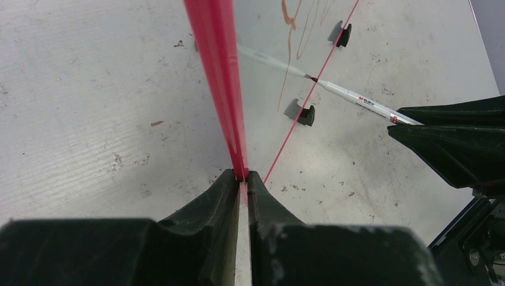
- claw tip to the white marker near (246, 52) distance: 8.5 inches.
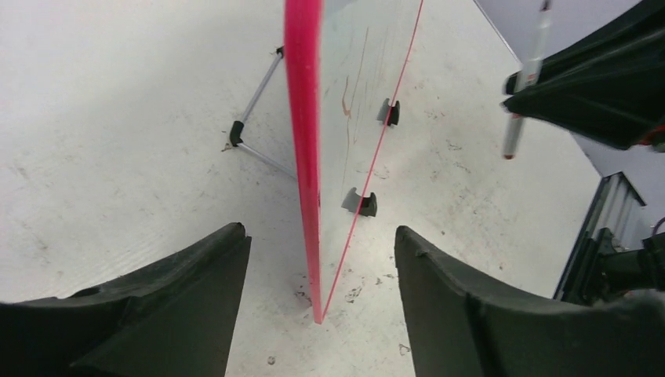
- claw tip to the marker distance: 7.1 inches.
